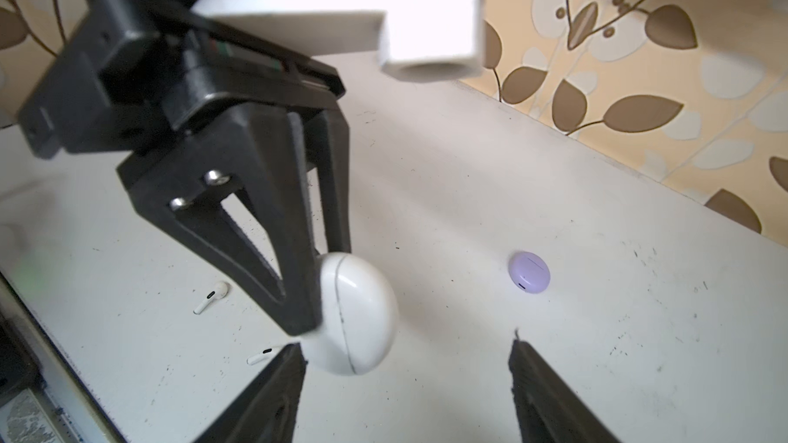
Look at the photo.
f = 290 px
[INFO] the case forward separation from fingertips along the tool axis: 19 mm.
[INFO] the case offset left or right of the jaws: Left: 18 mm.
